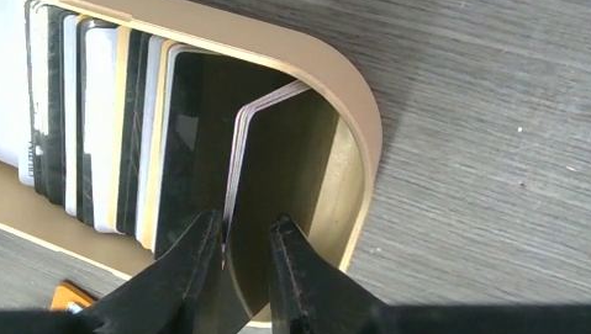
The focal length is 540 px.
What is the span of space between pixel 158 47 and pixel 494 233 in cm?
13.6

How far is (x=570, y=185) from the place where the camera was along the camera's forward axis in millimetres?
187

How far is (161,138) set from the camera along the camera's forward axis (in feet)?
0.56

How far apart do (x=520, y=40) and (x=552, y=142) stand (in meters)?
0.04

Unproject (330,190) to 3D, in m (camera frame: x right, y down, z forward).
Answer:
(0.012, 0.008, 0.191)

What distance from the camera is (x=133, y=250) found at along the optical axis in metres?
0.21

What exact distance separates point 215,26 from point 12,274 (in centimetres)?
21.1

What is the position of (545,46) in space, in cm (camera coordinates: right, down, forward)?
(7.7, -3.7, 16.9)

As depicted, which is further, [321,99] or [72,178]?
[72,178]

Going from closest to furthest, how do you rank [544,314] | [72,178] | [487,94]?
[544,314]
[487,94]
[72,178]

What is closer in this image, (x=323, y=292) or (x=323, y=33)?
(x=323, y=292)

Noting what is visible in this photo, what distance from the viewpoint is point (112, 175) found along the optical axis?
0.631 ft

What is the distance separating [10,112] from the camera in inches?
8.37

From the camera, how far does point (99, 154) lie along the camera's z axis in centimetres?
19.2

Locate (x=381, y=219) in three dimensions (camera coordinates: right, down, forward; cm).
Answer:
(3.3, 2.1, 21.1)

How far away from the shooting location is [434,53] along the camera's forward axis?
0.18 m

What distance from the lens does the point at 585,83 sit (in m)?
0.17

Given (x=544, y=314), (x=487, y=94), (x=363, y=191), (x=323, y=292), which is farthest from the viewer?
(x=487, y=94)

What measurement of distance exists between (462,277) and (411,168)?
5.0cm

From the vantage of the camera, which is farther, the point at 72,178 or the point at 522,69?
the point at 72,178

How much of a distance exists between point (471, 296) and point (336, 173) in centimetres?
7.9

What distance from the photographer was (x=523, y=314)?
1.38 inches

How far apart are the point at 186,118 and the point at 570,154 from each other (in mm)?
126
